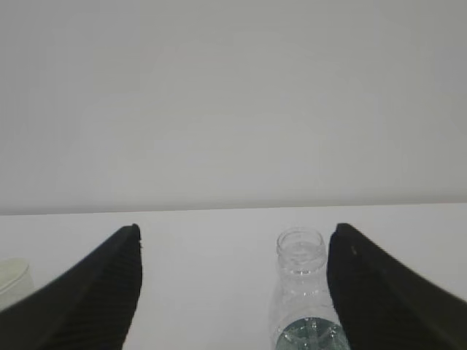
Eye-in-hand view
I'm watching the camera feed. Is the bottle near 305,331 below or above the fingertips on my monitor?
below
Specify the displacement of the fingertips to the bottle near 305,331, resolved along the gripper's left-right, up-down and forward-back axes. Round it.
right by 5 cm; down by 12 cm; forward by 6 cm
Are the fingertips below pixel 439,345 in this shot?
no
